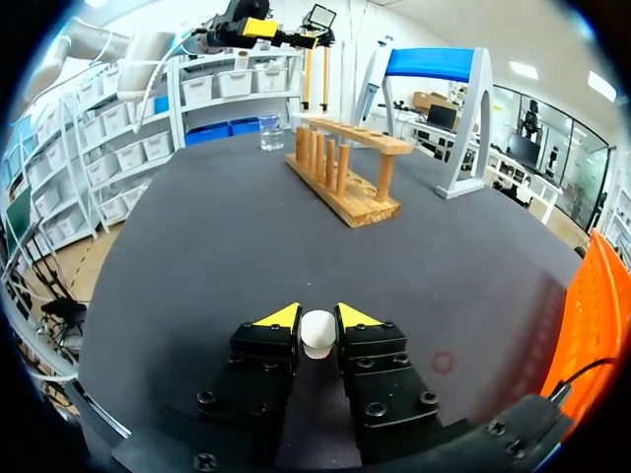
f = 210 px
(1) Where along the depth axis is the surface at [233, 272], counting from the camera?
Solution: Around 159 mm.
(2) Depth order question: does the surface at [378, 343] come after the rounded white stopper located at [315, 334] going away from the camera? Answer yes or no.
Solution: no
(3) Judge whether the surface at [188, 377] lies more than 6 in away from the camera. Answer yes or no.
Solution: no
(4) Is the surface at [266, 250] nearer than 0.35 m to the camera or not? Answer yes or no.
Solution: yes
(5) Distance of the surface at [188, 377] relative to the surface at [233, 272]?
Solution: Close to 94 mm.
